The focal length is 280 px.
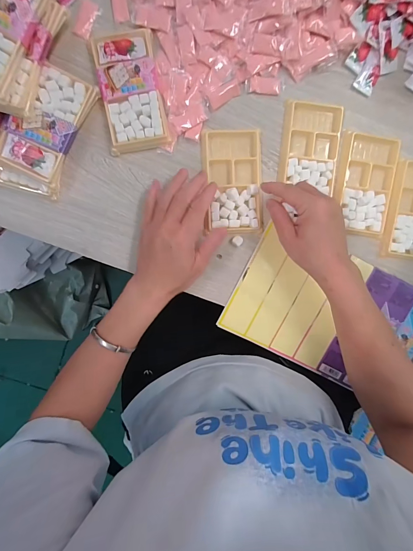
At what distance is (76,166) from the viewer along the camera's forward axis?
0.37 metres

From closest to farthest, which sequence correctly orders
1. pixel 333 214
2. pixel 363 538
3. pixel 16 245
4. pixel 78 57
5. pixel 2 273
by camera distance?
pixel 363 538, pixel 333 214, pixel 78 57, pixel 16 245, pixel 2 273

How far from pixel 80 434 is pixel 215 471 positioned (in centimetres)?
15.8

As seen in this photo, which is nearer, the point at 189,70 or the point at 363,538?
the point at 363,538

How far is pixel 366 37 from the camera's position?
36.0 cm

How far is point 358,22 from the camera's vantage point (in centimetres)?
35.1

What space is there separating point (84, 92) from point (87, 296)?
0.71 metres

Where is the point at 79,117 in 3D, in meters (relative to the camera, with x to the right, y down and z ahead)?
(-0.155, -0.193, 0.342)

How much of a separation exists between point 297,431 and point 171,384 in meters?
0.20

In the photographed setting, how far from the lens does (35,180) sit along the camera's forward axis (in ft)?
1.15

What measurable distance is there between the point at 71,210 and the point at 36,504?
12.12 inches

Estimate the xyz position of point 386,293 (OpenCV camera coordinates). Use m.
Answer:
(0.257, 0.026, 0.403)

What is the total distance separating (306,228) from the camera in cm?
30.6

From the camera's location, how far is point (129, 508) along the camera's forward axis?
206mm

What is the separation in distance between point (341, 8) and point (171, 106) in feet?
0.79

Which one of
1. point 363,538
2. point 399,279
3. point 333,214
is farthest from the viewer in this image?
point 399,279

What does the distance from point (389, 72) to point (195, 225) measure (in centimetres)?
33.9

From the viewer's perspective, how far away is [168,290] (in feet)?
1.08

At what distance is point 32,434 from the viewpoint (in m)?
0.28

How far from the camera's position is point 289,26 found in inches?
13.60

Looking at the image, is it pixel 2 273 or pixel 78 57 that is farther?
pixel 2 273

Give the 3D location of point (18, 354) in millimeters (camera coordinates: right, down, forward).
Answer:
(-733, 310, 1096)
